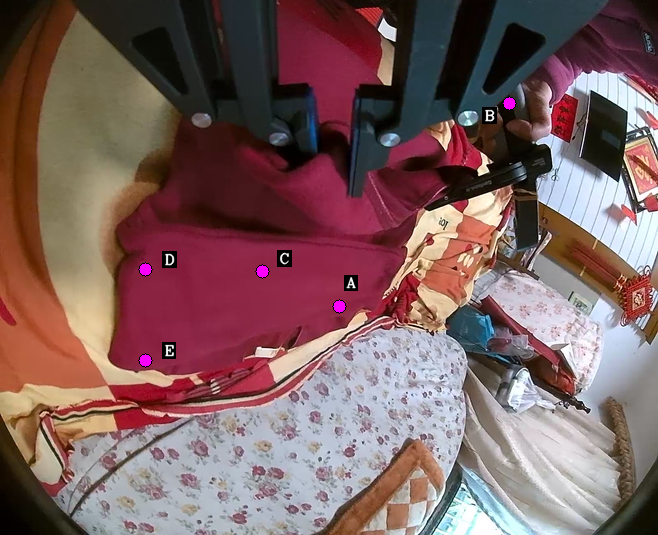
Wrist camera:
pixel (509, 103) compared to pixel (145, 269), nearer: pixel (145, 269)
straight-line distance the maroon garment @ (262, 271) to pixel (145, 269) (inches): 3.8
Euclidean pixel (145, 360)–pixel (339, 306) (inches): 10.7
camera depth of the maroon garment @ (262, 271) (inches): 7.8
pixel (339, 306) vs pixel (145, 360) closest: pixel (145, 360)
